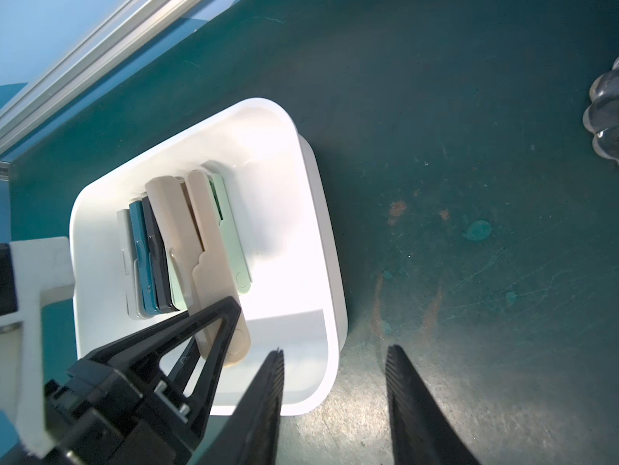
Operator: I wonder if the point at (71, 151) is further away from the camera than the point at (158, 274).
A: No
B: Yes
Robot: B
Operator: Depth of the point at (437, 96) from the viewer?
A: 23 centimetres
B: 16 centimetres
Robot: A
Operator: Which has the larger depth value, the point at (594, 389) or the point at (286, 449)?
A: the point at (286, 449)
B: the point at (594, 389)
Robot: A
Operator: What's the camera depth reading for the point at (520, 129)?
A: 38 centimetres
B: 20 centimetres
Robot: B
